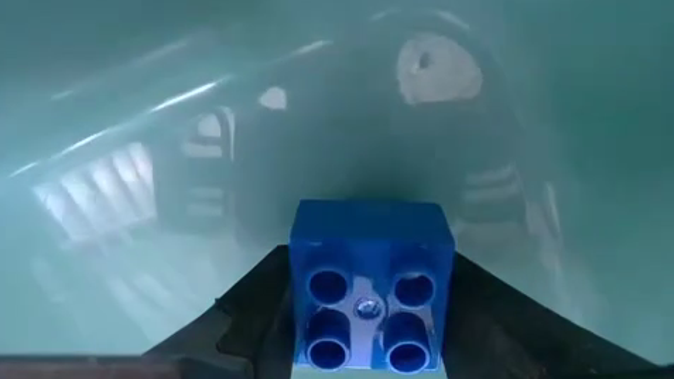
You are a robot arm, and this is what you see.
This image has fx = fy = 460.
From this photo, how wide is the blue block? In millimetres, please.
roughly 30 millimeters
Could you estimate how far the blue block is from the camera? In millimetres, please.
Somewhere near 85 millimeters.
